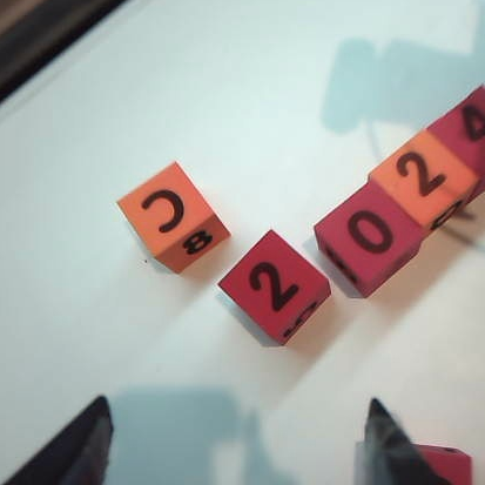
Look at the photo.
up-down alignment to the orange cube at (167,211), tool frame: down: 9.9 cm
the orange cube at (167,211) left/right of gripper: left
